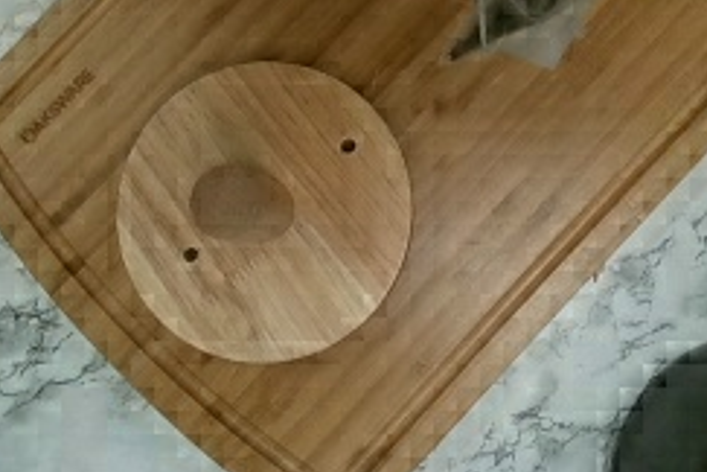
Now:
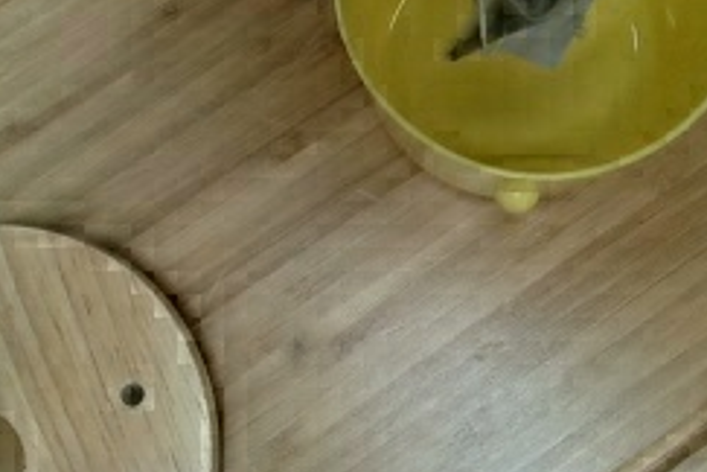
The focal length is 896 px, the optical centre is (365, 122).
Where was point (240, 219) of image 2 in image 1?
[380, 35]
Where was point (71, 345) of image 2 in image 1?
[301, 126]
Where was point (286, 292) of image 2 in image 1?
[422, 73]
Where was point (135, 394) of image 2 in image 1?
[350, 145]
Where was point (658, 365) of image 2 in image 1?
[672, 61]
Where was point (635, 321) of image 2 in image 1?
[652, 37]
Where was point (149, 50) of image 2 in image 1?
out of view
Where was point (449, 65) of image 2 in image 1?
out of view
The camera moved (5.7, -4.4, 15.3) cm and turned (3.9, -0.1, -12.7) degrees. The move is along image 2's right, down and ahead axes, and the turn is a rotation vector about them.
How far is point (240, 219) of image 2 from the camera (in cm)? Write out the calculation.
In image 1: (380, 35)
Lens distortion: small
Without the rotation = (380, 35) rotated by (-3.9, 0.1, 12.7) degrees = (393, 101)
Parallax in x = 393 - 240 = 153 px
Pixels from centre = 393 - 365 = 28 px
Depth = (focal length * move right - pixels from centre * move ahead) / parallax = (896 * 5.7 - 28 * 15.3) / 153 = (5107.2 - 428.4) / 153 = 4678.8 / 153 = 30.6 cm
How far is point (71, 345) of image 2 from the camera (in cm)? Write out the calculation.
In image 1: (301, 126)
Lens distortion: small
Without the rotation = (301, 126) rotated by (-3.9, 0.1, 12.7) degrees = (296, 173)
Parallax in x = 296 - 71 = 225 px
Pixels from centre = 296 - 365 = -69 px
Depth = (focal length * move right - pixels from centre * move ahead) / parallax = (896 * 5.7 - (-69) * 15.3) / 225 = (5107.2 - (-1055.7)) / 225 = 6162.9 / 225 = 27.4 cm
